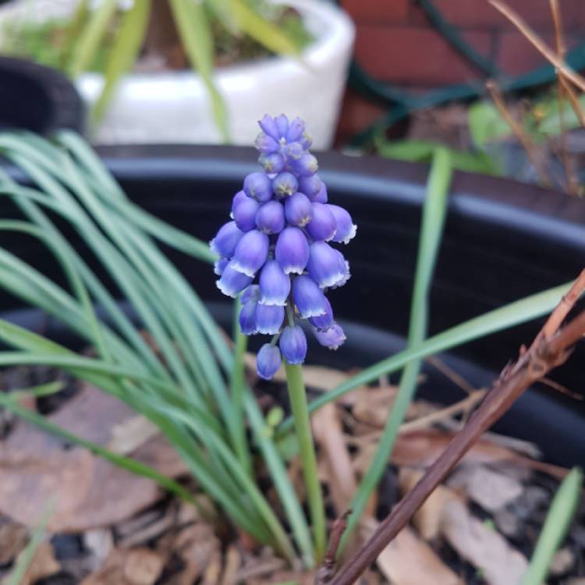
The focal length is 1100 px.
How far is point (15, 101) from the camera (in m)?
0.365
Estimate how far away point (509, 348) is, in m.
0.281
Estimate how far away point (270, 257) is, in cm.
20.2
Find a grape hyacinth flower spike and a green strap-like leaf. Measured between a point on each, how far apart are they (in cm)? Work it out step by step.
Grape hyacinth flower spike: at (283, 248), depth ≈ 19.7 cm
Green strap-like leaf: at (414, 329), depth ≈ 25.7 cm
Gap in the image plane ≈ 3.5 cm
Depth gap = 25.7 - 19.7 = 6.0 cm
Total distance = √(gap in the image plane² + depth gap²) = √(3.5² + 6.0²) = 6.9 cm
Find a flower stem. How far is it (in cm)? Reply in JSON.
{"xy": [306, 455], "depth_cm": 23.0}
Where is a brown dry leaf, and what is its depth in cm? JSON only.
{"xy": [335, 455], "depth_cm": 29.1}
